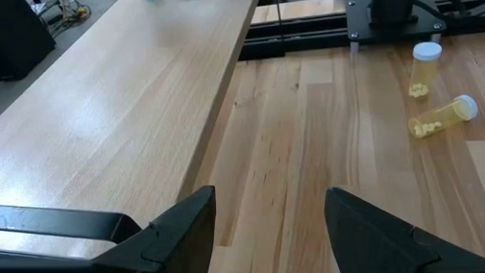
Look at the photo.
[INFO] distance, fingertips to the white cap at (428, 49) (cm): 31
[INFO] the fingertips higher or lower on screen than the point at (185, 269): higher
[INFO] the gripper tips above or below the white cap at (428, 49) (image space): below
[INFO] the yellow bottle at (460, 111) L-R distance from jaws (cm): right: 21
